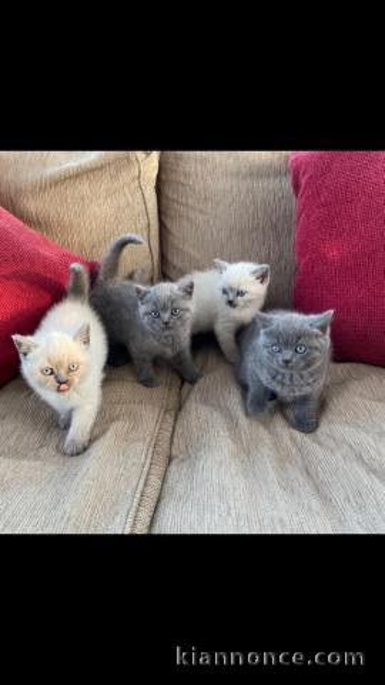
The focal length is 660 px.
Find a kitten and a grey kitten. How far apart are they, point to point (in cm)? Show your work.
Kitten: at (67, 361), depth ≈ 77.3 cm
Grey kitten: at (146, 317), depth ≈ 89.0 cm
Difference in the image plane ≈ 10.1 cm
Depth difference = 89.0 - 77.3 = 11.7 cm
Straight-line distance = √(difference in the image plane² + depth difference²) = √(10.1² + 11.7²) = 15.5 cm
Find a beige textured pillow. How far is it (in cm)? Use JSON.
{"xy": [228, 213], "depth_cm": 95.6}
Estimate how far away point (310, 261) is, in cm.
86.2
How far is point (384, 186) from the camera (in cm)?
81.4
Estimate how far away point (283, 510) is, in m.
0.665
